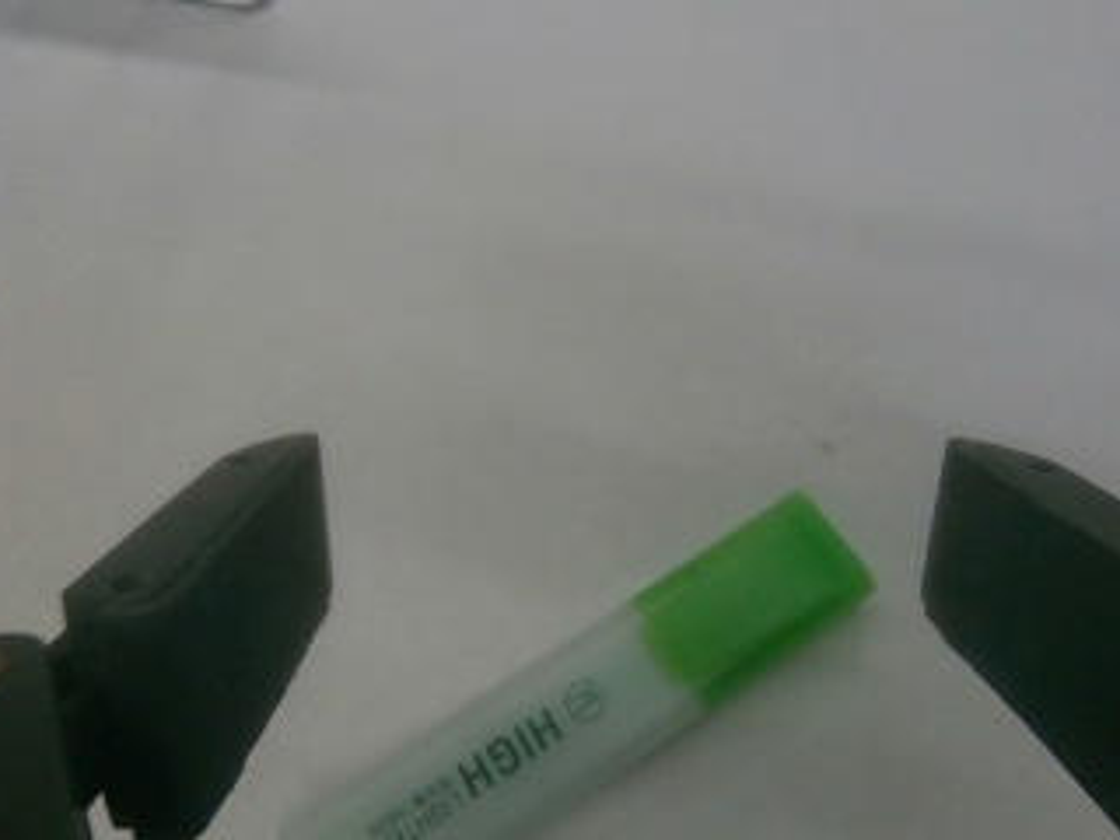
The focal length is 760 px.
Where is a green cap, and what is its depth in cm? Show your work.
Pixel: (775, 582)
Opposite edges: (658, 663), (835, 537)
Span in the image = sqrt((835 - 658)**2 + (663 - 537)**2) = 217 px
Real span ~ 4.0 cm
Distance from the camera = focal length * real span / span in the image = 760 * 4.0 / 217 = 14.0 cm
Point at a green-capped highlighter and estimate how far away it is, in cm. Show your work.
Pixel: (603, 698)
Opposite edges: (543, 655), (619, 772)
Span in the image = sqrt((619 - 543)**2 + (772 - 655)**2) = 140 px
Real span ~ 2.4 cm
Distance from the camera = focal length * real span / span in the image = 760 * 2.4 / 140 = 13.0 cm
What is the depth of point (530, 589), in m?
0.158
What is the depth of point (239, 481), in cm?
8.3
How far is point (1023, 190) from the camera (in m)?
0.183
